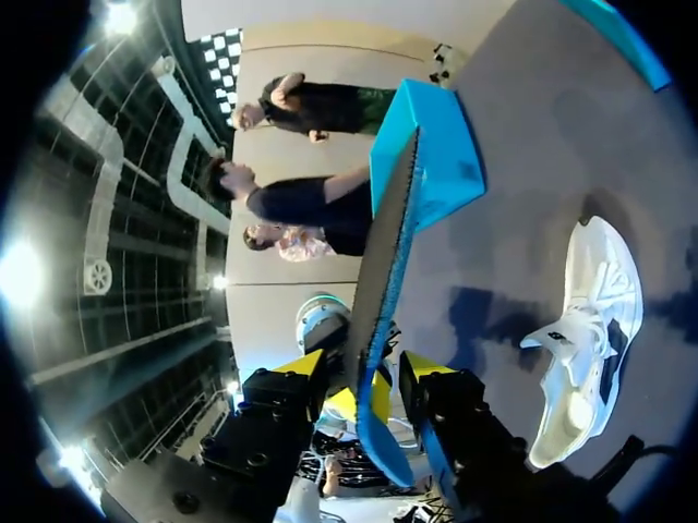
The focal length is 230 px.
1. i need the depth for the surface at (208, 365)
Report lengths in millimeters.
4710 millimeters
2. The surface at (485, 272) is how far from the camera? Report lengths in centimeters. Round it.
42 centimeters
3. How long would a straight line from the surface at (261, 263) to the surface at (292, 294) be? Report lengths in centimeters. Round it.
38 centimeters
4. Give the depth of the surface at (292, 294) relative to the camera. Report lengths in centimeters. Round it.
184 centimeters
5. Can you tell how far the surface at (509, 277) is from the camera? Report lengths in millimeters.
352 millimeters
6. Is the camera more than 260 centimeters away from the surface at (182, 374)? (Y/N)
Y
